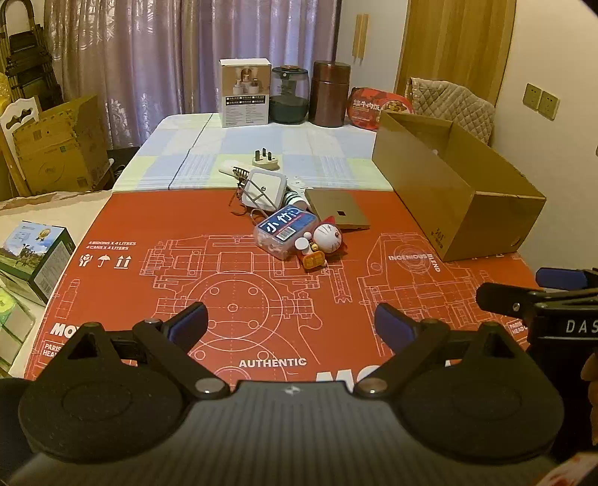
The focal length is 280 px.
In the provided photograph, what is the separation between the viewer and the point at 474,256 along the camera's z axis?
1.332 ft

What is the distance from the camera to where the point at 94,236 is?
1.275 ft

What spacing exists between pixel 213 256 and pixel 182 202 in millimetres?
154

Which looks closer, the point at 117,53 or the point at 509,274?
the point at 509,274

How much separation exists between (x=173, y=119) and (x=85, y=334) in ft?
2.87

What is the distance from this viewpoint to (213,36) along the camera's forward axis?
4.044 ft

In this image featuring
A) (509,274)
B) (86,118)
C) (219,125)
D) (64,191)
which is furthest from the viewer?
(64,191)

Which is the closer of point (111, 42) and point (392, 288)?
point (392, 288)

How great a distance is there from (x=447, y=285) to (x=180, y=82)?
1.69 meters

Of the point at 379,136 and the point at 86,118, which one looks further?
the point at 86,118

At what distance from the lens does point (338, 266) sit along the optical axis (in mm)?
383

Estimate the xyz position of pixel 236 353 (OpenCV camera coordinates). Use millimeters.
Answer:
(-59, 123, 277)

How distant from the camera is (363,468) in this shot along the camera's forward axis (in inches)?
1.41

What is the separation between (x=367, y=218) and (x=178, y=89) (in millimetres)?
1523

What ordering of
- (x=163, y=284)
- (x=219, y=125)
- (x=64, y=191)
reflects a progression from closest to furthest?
(x=163, y=284) < (x=219, y=125) < (x=64, y=191)

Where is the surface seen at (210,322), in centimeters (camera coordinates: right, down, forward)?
(-9.4, 9.7, 30.3)

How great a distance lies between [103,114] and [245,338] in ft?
6.19

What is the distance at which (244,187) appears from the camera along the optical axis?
45.5 centimetres

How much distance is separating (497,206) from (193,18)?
162.5 centimetres

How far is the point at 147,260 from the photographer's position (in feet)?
1.20

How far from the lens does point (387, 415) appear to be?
4.9 centimetres

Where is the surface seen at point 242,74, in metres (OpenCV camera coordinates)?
(-0.133, -0.431, 0.643)

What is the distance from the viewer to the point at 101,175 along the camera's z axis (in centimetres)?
114.0
